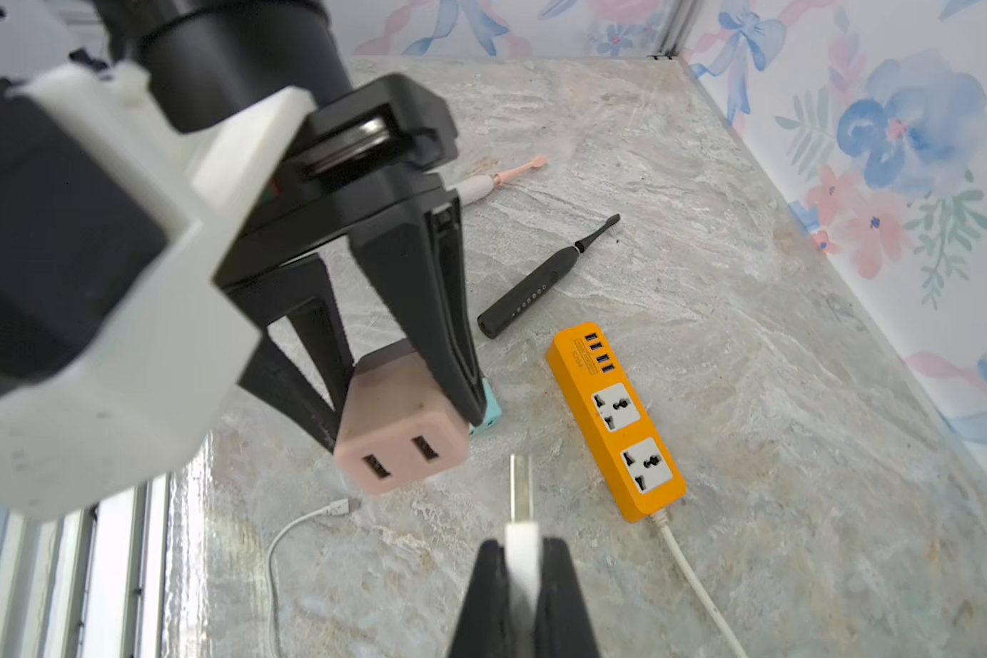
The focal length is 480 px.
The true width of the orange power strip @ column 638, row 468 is 57 mm.
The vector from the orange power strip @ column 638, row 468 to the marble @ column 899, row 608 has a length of 255 mm.
